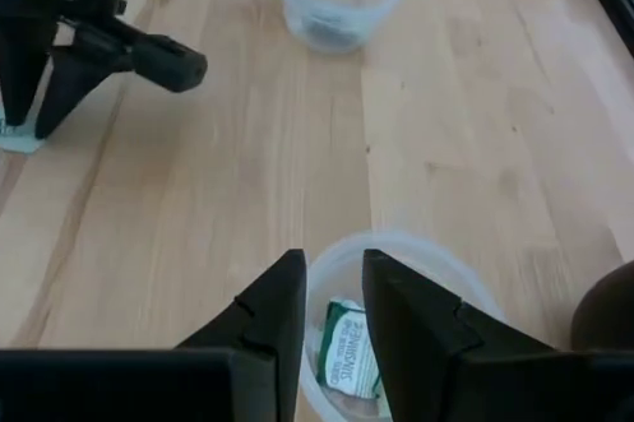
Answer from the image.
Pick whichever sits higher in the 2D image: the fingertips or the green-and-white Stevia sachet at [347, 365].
the fingertips

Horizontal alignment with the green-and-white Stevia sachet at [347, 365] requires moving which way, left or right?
right

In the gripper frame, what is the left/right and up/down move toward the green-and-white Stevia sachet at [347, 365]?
right by 19 millimeters / down by 109 millimeters

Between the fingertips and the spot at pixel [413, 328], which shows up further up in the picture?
the fingertips

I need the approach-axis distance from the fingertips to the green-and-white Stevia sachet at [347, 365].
roughly 81 millimeters

